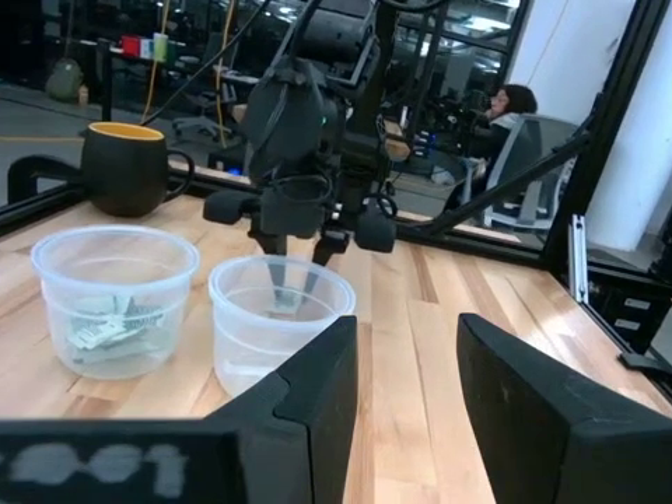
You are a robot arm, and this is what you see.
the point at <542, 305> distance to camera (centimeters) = 60
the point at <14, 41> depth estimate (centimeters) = 424
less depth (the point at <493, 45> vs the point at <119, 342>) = point at <119, 342>
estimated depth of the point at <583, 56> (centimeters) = 280
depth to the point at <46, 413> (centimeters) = 29
